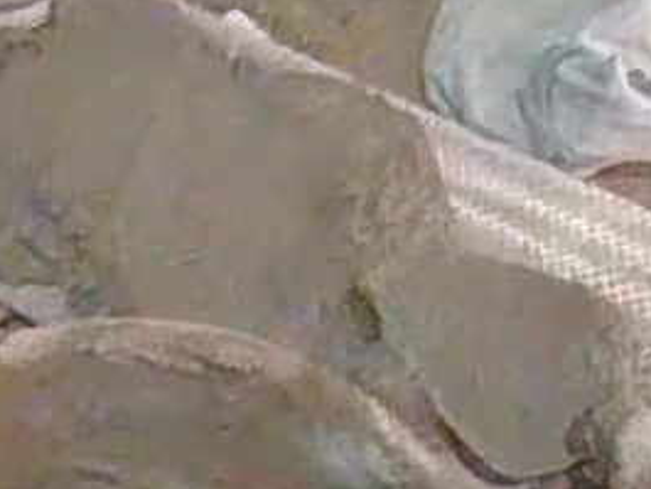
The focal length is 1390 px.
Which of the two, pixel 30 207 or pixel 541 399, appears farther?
pixel 30 207

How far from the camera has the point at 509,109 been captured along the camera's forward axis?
830mm

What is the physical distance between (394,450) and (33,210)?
0.330m

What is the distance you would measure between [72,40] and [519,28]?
280mm

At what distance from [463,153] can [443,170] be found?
0.020 meters

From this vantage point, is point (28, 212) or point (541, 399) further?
point (28, 212)

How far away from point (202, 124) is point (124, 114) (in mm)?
50

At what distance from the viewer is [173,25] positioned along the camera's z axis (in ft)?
2.902

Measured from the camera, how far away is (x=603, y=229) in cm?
77.2

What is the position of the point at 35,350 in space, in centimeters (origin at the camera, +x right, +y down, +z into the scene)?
(-11.9, 4.4, 58.9)

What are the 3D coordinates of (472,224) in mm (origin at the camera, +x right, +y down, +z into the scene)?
(84, -11, 783)

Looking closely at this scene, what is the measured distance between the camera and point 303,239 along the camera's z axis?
30.39 inches

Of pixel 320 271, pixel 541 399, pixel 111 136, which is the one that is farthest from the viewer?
pixel 111 136

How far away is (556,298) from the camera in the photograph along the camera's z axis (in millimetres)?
658

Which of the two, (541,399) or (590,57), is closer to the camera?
(541,399)

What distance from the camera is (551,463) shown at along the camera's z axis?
65.3cm

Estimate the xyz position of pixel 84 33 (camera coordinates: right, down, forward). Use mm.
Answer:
(-151, -134, 890)

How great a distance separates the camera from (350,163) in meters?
0.791

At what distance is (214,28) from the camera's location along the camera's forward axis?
0.878m

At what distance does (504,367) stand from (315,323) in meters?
0.123

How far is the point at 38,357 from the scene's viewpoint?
59.0cm

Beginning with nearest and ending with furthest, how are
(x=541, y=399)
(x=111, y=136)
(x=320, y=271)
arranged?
(x=541, y=399), (x=320, y=271), (x=111, y=136)

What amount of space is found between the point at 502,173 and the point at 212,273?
0.181 meters
